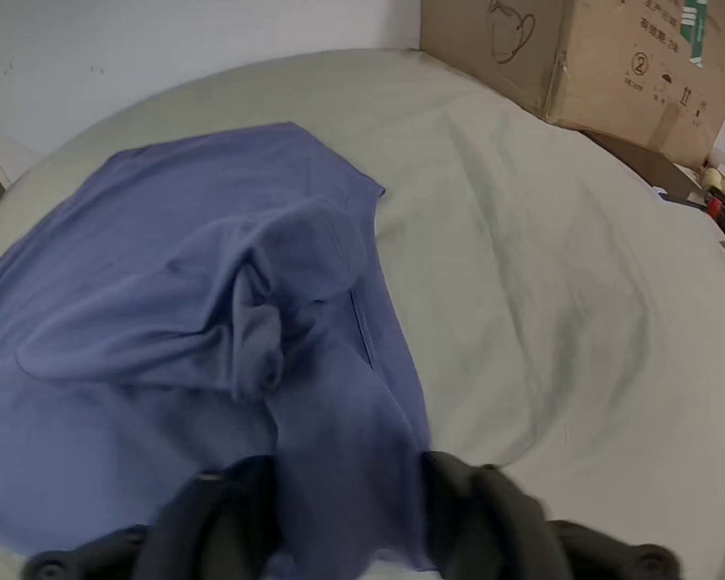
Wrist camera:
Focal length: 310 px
Q1. Between the point at column 542, row 135 and the point at column 324, row 144, what's the distance? Answer in mm. Just the number.
A1. 247

Q2. Between the point at column 315, row 446 and the point at column 577, row 306, what's the distance? Answer in mm. Just the number.
A2. 162

Q3. Between the point at column 371, row 188 and the point at column 247, row 427, what's the distance? Answer in mm. Just the number.
A3. 175

Q4. Now determine: the point at column 577, row 306 or the point at column 542, row 135, which is farther from the camera?
A4. point at column 542, row 135

Q5. The point at column 247, row 427: more than 70 millimeters from the lens or not?
A5. yes

Q6. Let me know the depth of the point at column 315, row 446. Answer in mm. Just the number.
A6. 140

